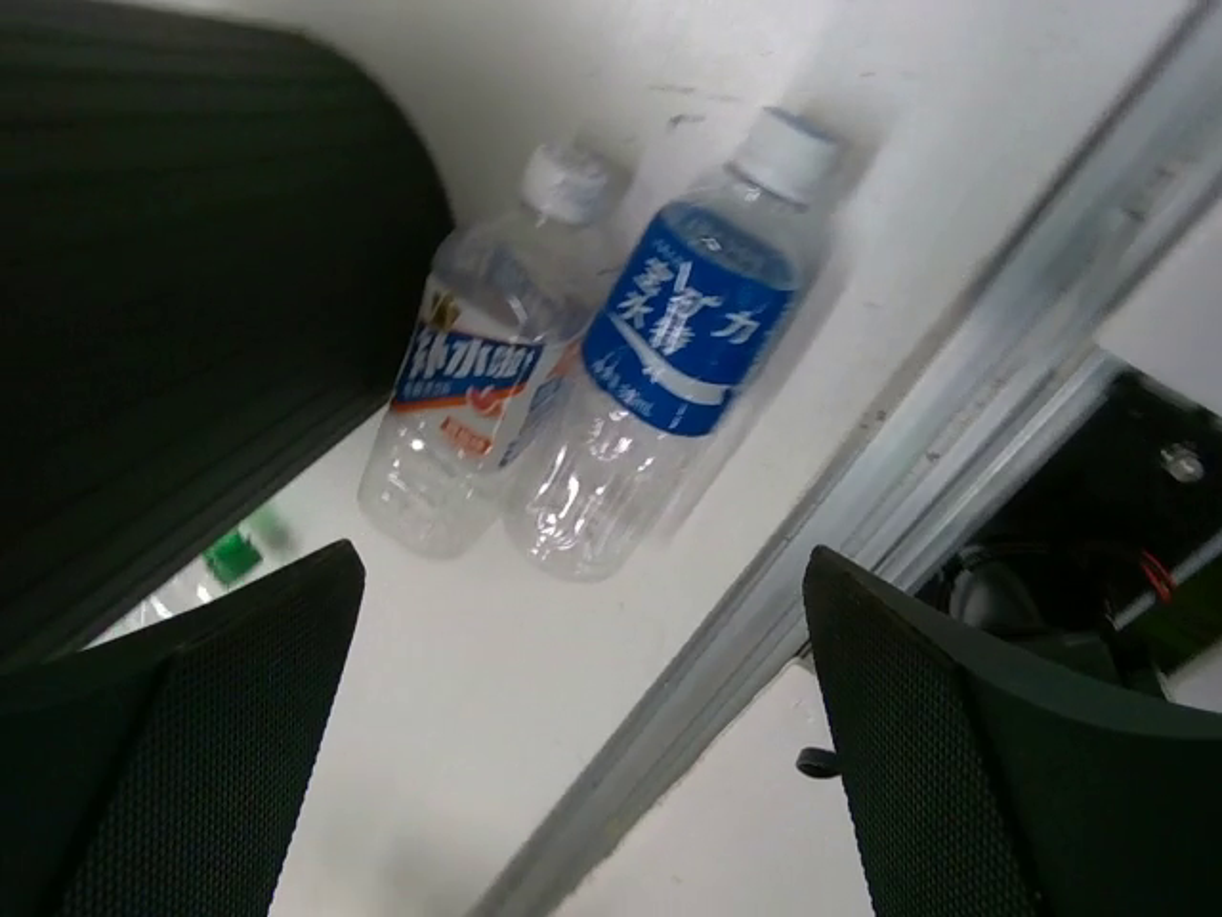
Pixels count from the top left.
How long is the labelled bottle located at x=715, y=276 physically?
Roughly 0.219 m
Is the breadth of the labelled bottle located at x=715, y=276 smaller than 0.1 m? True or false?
True
